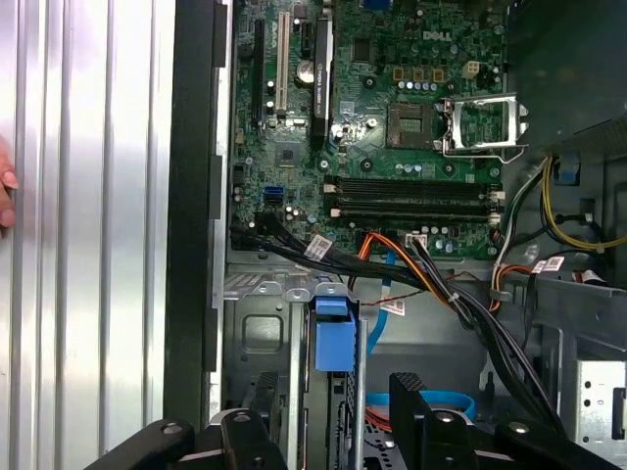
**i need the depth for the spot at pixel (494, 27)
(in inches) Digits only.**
13.9

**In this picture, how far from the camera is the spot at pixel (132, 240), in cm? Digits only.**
35.8

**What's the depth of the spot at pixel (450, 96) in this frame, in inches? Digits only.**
13.8

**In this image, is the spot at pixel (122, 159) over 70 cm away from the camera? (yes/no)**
No.

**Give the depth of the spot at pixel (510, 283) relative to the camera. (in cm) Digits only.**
32.5

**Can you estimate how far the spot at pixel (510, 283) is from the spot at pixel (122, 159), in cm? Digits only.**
36.1

